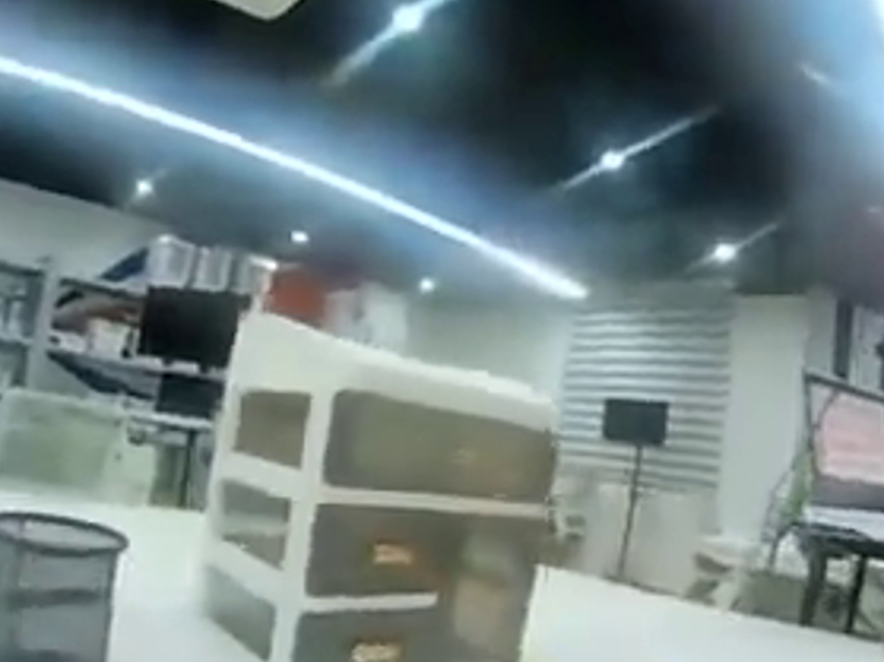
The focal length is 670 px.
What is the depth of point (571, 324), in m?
5.848
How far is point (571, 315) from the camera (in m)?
5.862
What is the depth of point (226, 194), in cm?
521.7
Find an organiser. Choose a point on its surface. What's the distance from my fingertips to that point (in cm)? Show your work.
Where the fingertips would meet: at (343, 648), depth ~ 12.4 cm
Organiser: at (381, 505), depth ~ 41.9 cm
Ahead = object depth - fingertip depth = 41.9 - 12.4 = 29.5 cm
Right of the fingertips ~ 1.9 cm
Down from the fingertips ~ 2.2 cm
Total distance = sqrt(ahead**2 + right**2 + down**2) = sqrt(29.5**2 + 1.9**2 + 2.2**2) = 29.6 cm
